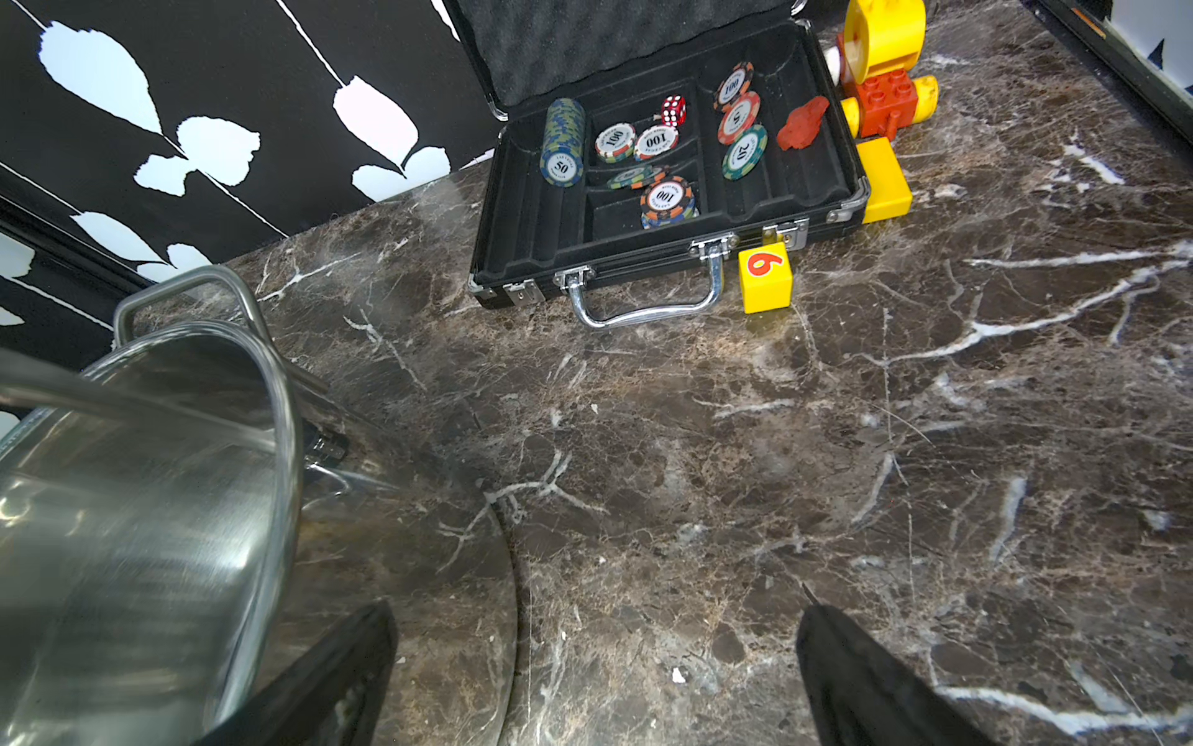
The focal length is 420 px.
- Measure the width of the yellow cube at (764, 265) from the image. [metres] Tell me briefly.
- 0.030 m
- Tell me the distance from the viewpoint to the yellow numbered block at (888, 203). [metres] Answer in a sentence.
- I'd estimate 0.259 m.
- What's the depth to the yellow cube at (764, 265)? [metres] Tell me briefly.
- Somewhere near 0.255 m.
